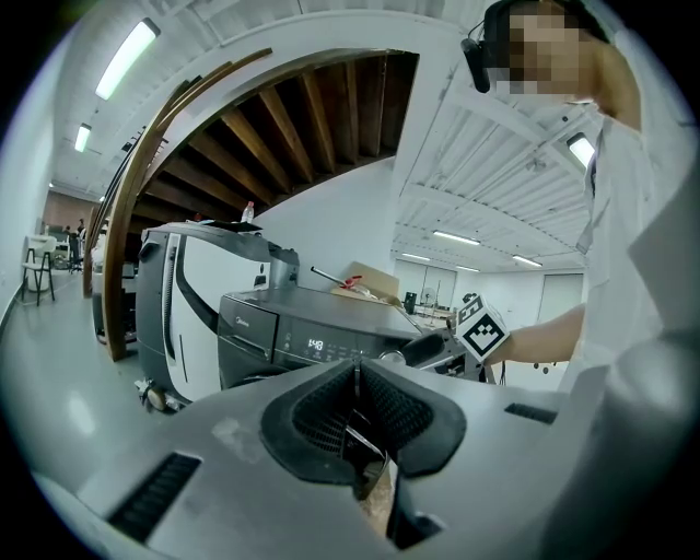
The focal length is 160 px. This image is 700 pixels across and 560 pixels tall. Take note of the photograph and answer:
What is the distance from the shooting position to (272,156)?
45.97 inches

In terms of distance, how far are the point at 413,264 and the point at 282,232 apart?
5.382m

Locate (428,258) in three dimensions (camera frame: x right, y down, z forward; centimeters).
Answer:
(263.7, -75.2, 546.7)

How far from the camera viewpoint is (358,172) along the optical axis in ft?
5.626

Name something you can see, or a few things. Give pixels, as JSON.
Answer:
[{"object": "white appliance", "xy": [187, 294]}]

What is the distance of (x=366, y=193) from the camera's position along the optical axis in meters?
1.765

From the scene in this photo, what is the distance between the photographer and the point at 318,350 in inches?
14.16

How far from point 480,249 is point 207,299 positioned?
5.100 metres

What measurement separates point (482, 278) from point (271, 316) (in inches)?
264.55

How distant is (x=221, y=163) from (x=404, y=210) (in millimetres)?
3169

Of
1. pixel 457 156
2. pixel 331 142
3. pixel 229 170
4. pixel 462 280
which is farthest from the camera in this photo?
pixel 462 280

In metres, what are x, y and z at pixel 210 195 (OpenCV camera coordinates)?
(-1.261, -0.755, 1.103)

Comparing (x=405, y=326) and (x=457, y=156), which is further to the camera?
(x=457, y=156)

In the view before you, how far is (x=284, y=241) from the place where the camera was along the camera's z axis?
1794 mm

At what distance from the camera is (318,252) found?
181.4 centimetres

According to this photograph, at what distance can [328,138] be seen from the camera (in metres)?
1.217

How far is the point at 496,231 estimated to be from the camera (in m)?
2.689

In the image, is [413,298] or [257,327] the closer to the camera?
[257,327]
